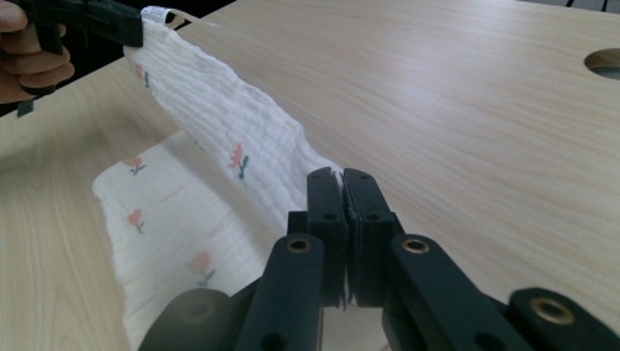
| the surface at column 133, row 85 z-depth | 17.0 in. |
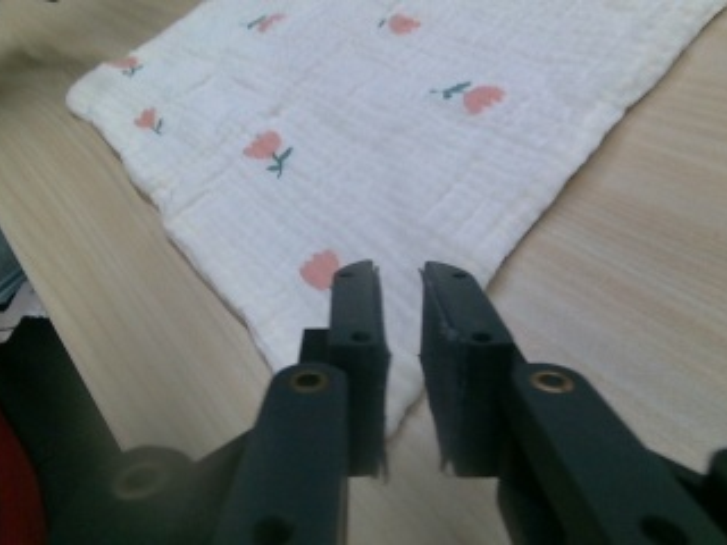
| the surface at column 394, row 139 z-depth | 7.8 in. |
